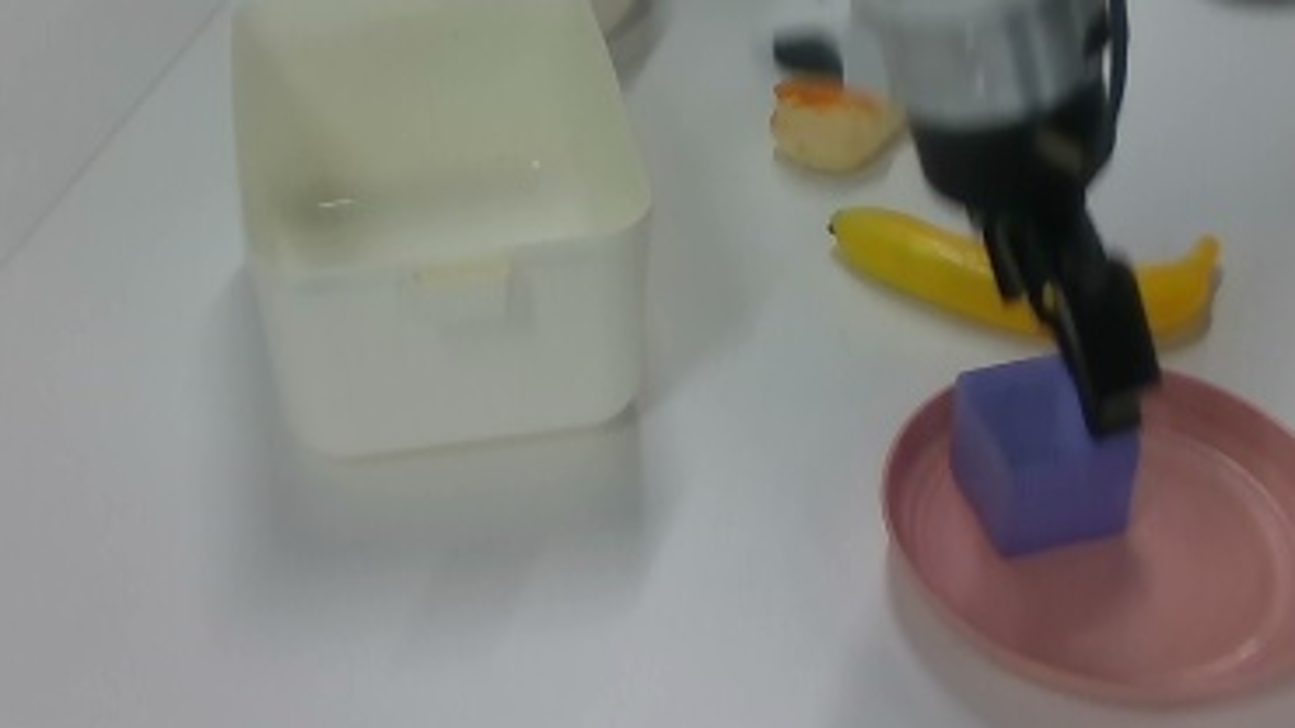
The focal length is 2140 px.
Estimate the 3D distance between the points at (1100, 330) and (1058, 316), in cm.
3.4
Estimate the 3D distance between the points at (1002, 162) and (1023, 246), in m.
0.058
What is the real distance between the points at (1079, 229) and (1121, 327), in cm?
4.0
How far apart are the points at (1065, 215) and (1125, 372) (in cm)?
6.5
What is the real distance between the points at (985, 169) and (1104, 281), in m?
0.059
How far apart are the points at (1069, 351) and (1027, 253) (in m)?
0.041
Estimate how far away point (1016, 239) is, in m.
0.831
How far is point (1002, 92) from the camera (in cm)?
75.8
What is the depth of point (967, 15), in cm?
74.0
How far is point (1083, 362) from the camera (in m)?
0.803
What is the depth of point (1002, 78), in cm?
75.4
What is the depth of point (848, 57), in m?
0.792
